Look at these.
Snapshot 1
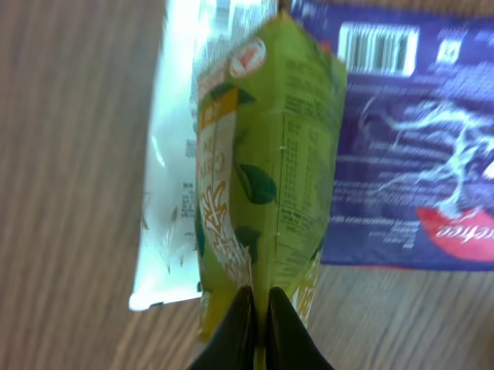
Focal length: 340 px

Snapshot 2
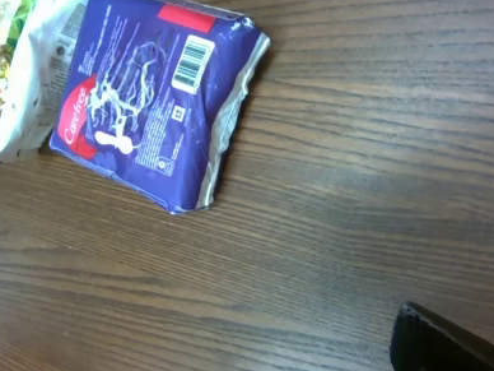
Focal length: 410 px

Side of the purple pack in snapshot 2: left.
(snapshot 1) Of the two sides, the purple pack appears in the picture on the right.
